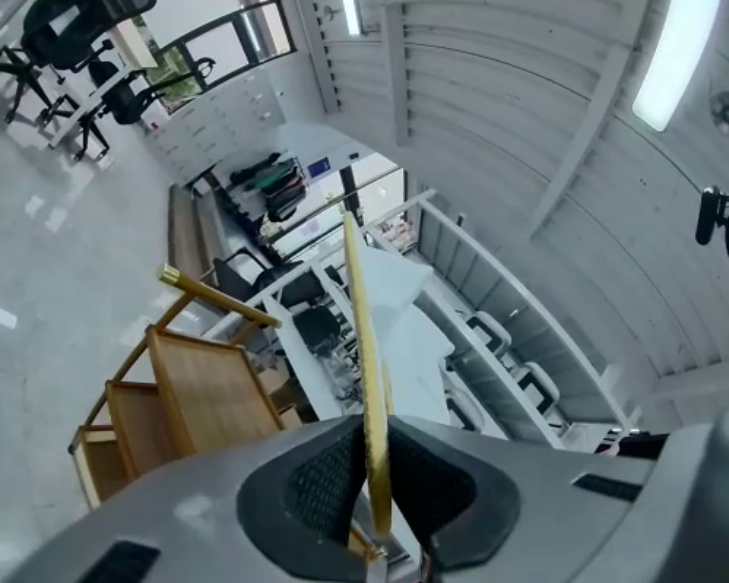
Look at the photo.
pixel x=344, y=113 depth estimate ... 3.28 m.
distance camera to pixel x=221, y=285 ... 1.36 m.
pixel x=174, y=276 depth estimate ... 0.30 m.
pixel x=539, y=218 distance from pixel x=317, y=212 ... 4.78 m.
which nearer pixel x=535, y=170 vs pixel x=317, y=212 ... Pixel x=535, y=170.
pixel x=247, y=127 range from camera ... 2.62 m.
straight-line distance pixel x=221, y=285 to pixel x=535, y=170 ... 2.55 m.
